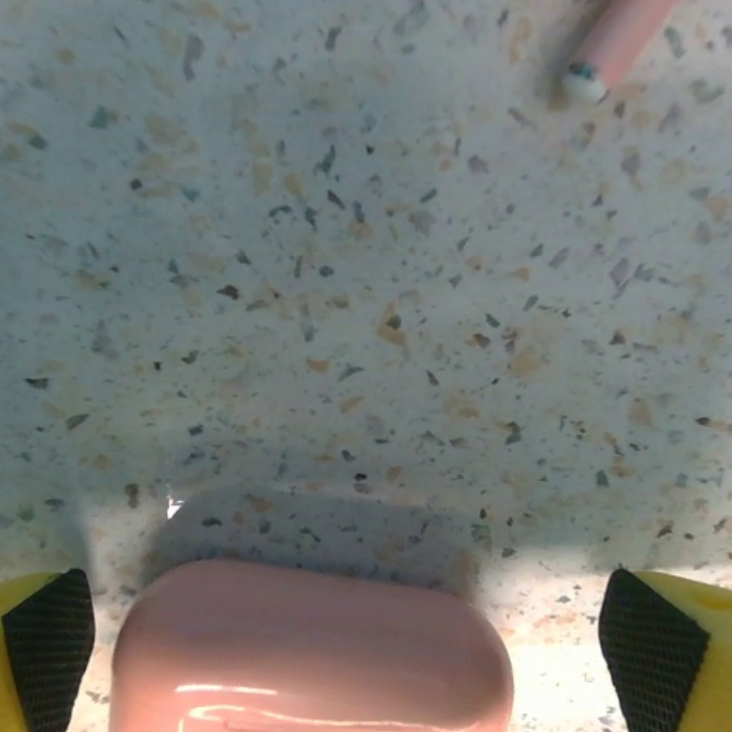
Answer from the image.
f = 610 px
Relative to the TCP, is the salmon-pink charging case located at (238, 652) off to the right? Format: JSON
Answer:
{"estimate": false}
